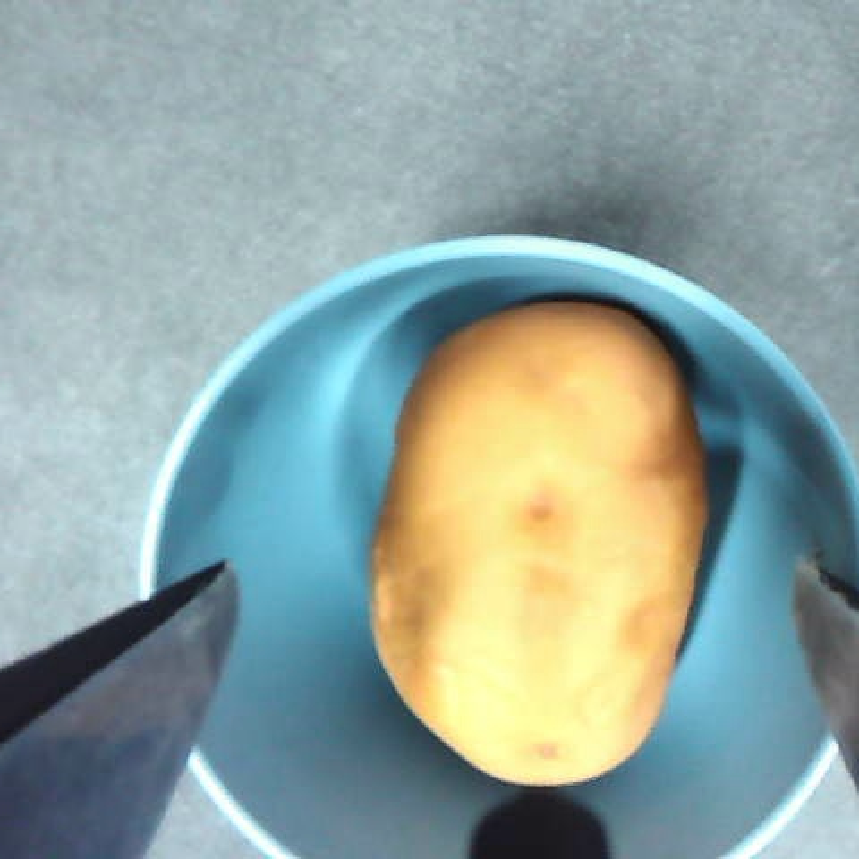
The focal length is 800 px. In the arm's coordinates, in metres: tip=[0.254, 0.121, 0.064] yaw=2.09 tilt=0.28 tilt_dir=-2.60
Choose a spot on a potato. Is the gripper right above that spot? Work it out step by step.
Potato: at (537, 537)
Spot straight below the gripper: (528, 582)
Error right in the image ≈ 0.001 m
Error up in the image ≈ 0.008 m
Image right, in the arm's axes = (cos(yaw), sin(yaw)) = (cos(2.09), sin(2.09)) = (-0.496, 0.868)
Image up, in the arm's axes = (-sin(yaw), cos(yaw)) = (-0.868, -0.496)
Move = error right × image right + error up × image up = 0.001 × (-0.496, 0.868) + 0.008 × (-0.868, -0.496) = (-0.007, -0.003) m
Goal = tip + move = (0.254, 0.121) + (-0.007, -0.003) = (0.247, 0.118) m
Distance to move = √((-0.007)² + (-0.003)²) = 0.008 m
Lined up (within 0.02 m)? 0.008 < 0.02, so yes
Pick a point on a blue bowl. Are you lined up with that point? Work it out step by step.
Blue bowl: at (281, 448)
Spot straight below the gripper: (528, 582)
Error right in the image ≈ -0.048 m
Error up in the image ≈ 0.019 m
Image right, in the arm's axes = (cos(yaw), sin(yaw)) = (cos(2.09), sin(2.09)) = (-0.496, 0.868)
Image up, in the arm's axes = (-sin(yaw), cos(yaw)) = (-0.868, -0.496)
Move = error right × image right + error up × image up = -0.048 × (-0.496, 0.868) + 0.019 × (-0.868, -0.496) = (0.007, -0.051) m
Goal = tip + move = (0.254, 0.121) + (0.007, -0.051) = (0.261, 0.070) m
Distance to move = √(0.007² + (-0.051)²) = 0.051 m
Lined up (within 0.02 m)? 0.051 ≥ 0.02, so no
